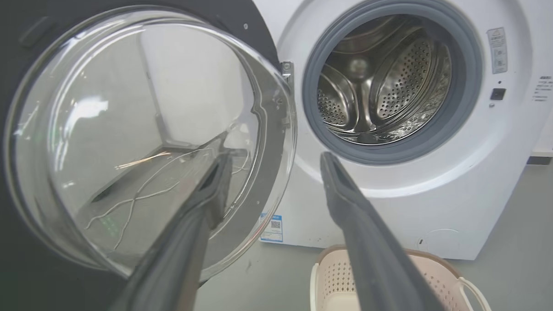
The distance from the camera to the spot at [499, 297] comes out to 53.2 cm.
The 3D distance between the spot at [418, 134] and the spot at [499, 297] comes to 47.5 cm.
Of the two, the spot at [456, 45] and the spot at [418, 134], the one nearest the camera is the spot at [456, 45].
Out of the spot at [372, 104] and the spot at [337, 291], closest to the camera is the spot at [337, 291].
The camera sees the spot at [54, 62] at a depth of 16.2 cm.
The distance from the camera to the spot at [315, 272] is 45.7 cm.
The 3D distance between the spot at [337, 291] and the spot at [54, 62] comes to 66.7 cm.
